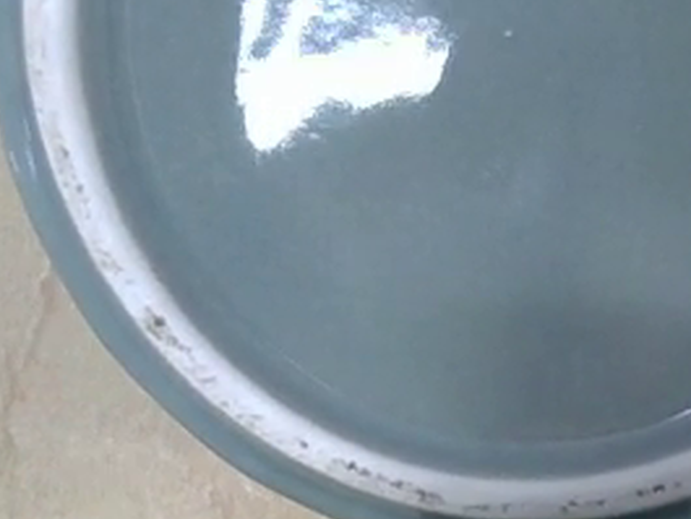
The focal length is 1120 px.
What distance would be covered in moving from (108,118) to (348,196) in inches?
0.91

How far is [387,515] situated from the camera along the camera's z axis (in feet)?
0.366

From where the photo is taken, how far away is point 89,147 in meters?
0.113

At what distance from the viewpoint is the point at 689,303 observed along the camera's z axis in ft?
0.337

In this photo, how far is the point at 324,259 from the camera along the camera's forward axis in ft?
0.364

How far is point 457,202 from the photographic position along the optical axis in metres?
0.107

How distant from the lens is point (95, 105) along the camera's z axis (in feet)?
0.371

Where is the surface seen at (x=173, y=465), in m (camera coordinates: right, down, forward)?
(-0.029, 0.037, 0.210)

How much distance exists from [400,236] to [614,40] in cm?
2.7

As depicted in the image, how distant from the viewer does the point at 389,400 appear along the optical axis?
111 millimetres

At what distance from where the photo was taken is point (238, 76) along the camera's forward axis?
111mm

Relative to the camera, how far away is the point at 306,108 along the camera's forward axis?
0.110m

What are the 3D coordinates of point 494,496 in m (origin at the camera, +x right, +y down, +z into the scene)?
(0.014, 0.023, 0.107)

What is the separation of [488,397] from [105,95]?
4.5 cm

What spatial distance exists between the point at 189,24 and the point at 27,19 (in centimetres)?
1.4

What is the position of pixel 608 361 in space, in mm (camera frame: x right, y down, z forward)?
(25, 10, 105)

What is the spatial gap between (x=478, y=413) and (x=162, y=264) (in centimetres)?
3.3
